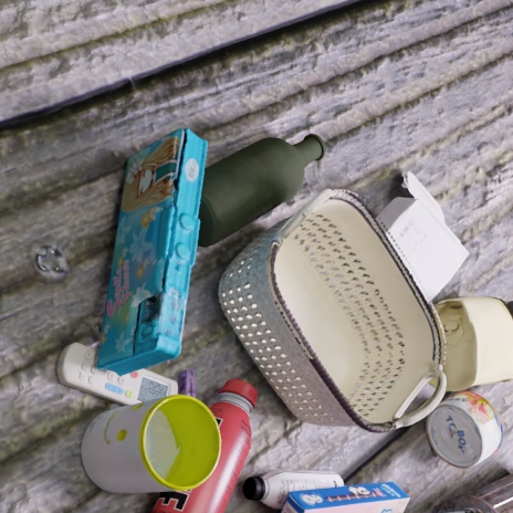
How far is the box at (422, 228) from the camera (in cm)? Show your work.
Opposite edges: (396, 179), (454, 275)
True size parallel to the image plane ≈ 13.6 cm
Apparent size = √((454 - 396)² + (275 - 179)²) = 112 px
Focal length ≈ 1010 px
Distance from the camera = focal length · true size / apparent size = 1010 · 13.6 / 112 = 122.6 cm
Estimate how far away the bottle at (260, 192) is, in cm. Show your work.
Opposite edges: (199, 214), (324, 141)
True size parallel to the image plane ≈ 15.3 cm
Apparent size = √((324 - 199)² + (214 - 141)²) = 145 px
Distance from the camera = focal length · true size / apparent size = 1010 · 15.3 / 145 = 106.6 cm
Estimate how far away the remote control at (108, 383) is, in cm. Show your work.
Opposite edges: (61, 352), (176, 393)
True size parallel to the image plane ≈ 11.4 cm
Apparent size = √((176 - 61)² + (393 - 352)²) = 122 px
Distance from the camera = focal length · true size / apparent size = 1010 · 11.4 / 122 = 94.4 cm
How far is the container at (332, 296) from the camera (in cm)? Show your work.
Opposite edges: (281, 222), (415, 423)
True size parallel to the image plane ≈ 25.4 cm
Apparent size = √((415 - 281)² + (423 - 222)²) = 242 px
Distance from the camera = focal length · true size / apparent size = 1010 · 25.4 / 242 = 106.0 cm
